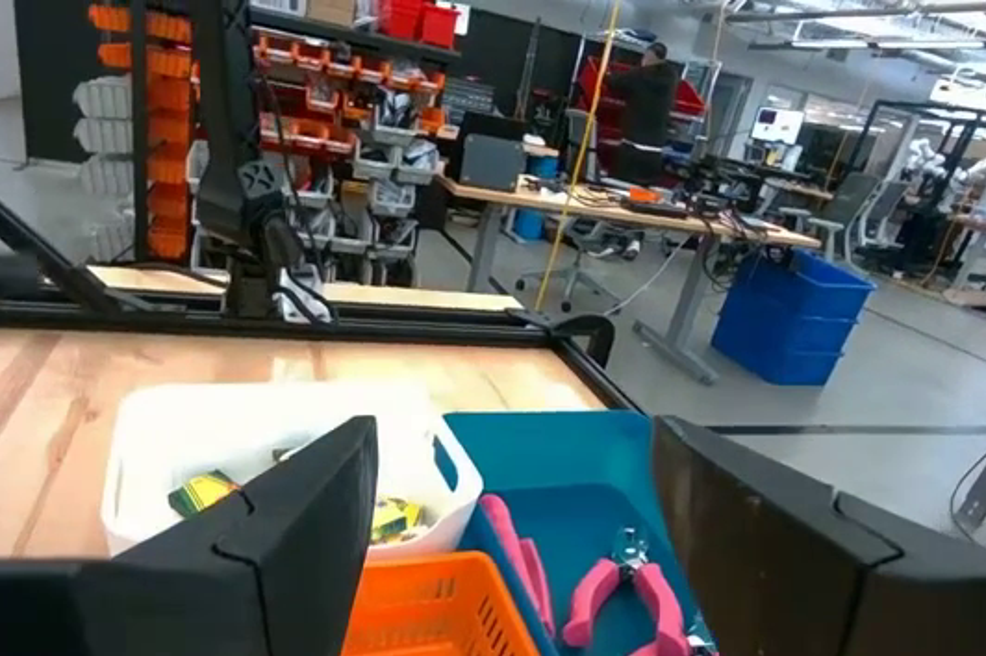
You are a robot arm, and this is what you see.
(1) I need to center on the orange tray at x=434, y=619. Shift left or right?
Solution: Left
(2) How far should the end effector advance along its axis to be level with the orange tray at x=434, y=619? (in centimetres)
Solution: 15.5 centimeters
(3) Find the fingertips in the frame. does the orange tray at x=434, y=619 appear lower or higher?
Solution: Lower
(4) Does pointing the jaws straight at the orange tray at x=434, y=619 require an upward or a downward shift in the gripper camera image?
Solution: Down
